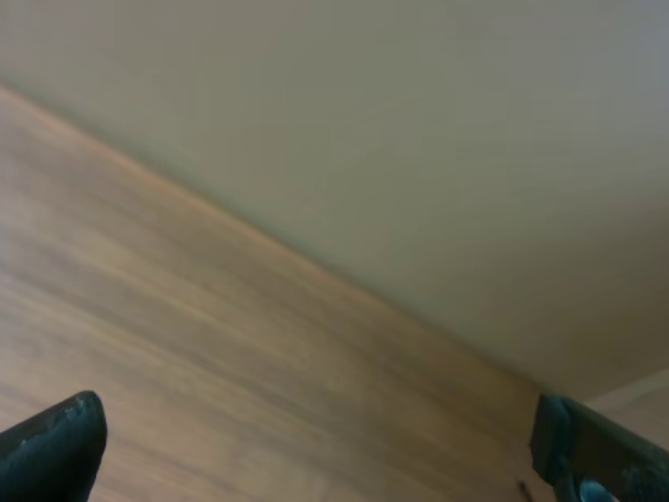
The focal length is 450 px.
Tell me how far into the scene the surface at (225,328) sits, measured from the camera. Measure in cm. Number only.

52.7

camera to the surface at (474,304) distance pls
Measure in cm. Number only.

71.0

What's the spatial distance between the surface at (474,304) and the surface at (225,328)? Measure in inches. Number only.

15.4

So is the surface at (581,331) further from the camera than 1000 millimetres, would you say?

no

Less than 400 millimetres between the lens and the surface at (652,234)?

no

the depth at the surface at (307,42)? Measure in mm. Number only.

484

